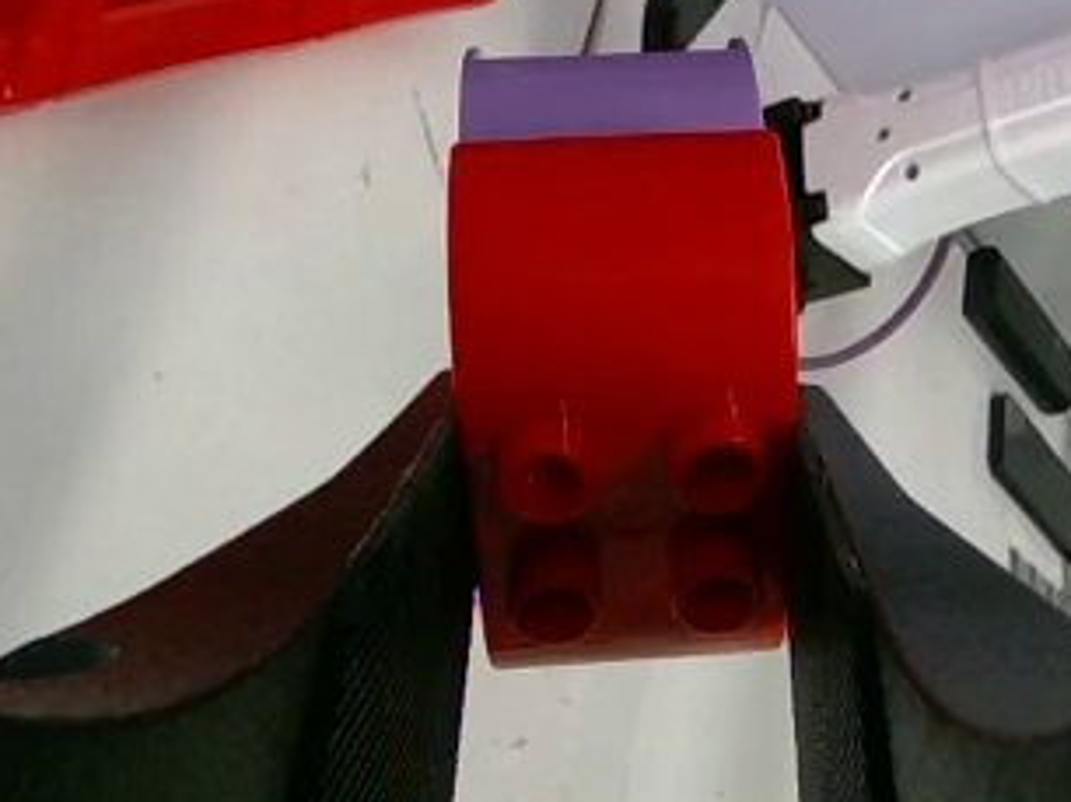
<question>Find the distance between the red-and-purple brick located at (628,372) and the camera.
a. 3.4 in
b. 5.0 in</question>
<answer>b</answer>
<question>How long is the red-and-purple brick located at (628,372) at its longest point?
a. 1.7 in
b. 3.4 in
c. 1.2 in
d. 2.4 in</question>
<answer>d</answer>
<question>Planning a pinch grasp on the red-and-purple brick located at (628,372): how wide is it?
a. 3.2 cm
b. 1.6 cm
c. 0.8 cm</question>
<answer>a</answer>
